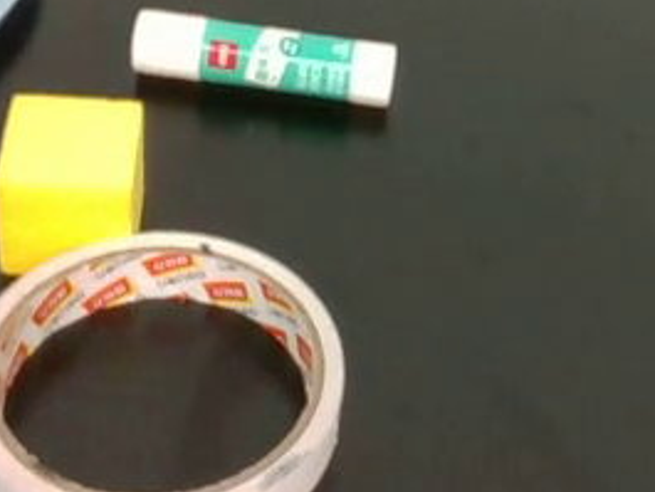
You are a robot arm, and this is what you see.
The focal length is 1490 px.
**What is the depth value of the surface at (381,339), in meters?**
0.417 meters

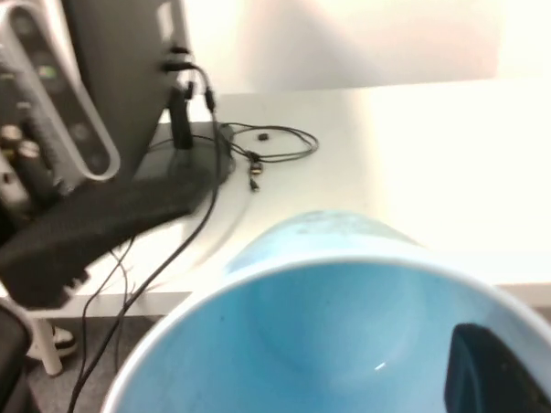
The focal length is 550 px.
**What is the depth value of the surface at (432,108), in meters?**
0.939 meters

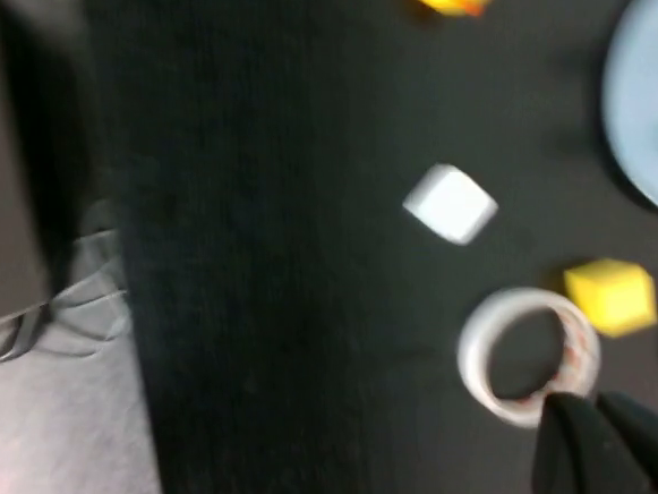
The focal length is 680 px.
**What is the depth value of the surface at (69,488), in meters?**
1.150 meters

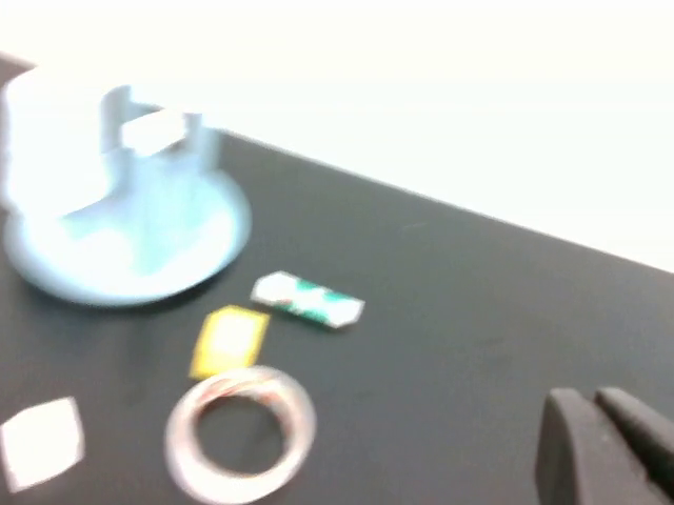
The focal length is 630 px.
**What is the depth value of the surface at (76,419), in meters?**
0.445 meters

